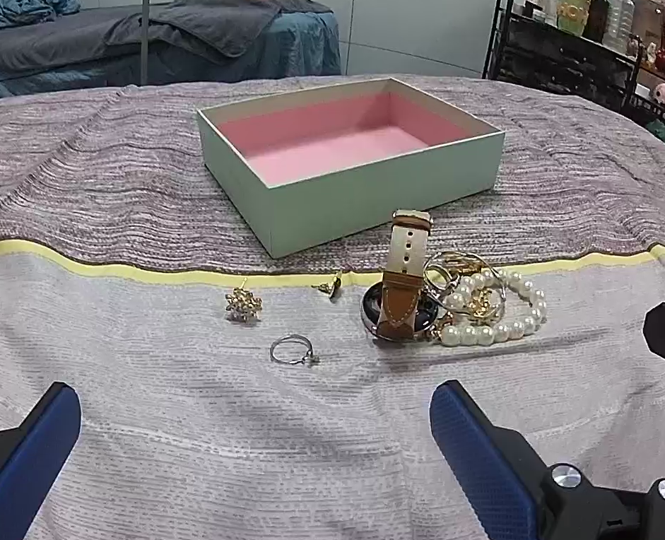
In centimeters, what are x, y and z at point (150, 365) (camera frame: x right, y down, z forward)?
(-7.9, 4.3, 17.6)

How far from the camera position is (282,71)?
0.95 meters

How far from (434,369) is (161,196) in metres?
0.22

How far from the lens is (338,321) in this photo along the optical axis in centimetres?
22.0

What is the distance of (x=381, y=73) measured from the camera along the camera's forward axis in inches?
56.76

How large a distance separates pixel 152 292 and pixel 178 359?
0.06 m

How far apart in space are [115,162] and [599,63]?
1020 millimetres

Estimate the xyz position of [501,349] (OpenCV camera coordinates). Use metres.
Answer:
(0.085, 0.039, 0.203)

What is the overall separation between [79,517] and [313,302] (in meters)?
0.15

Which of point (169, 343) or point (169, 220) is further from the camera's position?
point (169, 220)

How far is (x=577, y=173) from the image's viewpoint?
376 mm

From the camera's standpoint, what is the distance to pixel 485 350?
203mm

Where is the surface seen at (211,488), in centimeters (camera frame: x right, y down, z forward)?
(-4.0, 8.0, 13.8)

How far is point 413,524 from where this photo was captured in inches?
5.33

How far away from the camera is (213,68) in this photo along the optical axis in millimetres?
871

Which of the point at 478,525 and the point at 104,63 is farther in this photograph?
the point at 104,63

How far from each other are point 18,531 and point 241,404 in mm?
113

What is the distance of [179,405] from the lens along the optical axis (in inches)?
6.44

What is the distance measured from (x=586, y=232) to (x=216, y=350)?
276 millimetres

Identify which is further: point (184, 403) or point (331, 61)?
point (331, 61)

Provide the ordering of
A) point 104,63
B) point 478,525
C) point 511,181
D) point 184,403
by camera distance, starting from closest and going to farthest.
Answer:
point 478,525 → point 184,403 → point 511,181 → point 104,63

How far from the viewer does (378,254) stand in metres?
0.27

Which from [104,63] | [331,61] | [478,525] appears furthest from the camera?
[331,61]
